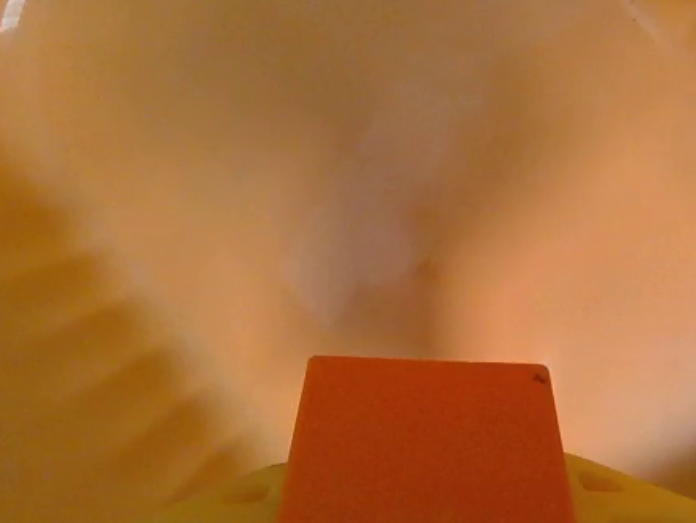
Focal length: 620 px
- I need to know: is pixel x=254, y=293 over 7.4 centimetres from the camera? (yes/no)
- yes
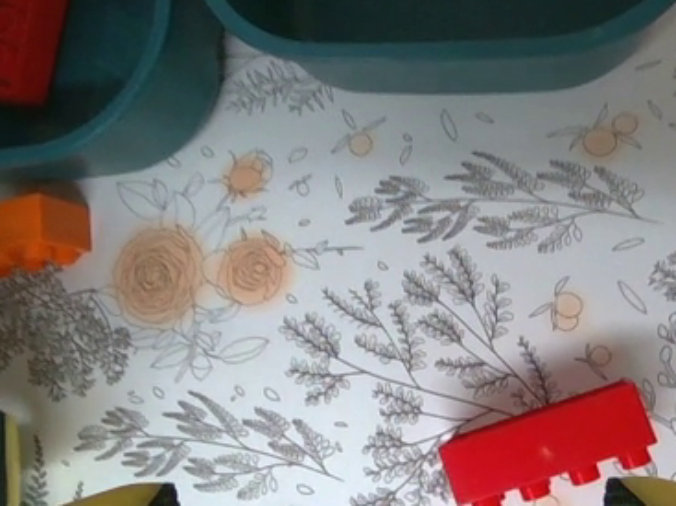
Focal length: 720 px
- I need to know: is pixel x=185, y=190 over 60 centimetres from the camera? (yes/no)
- no
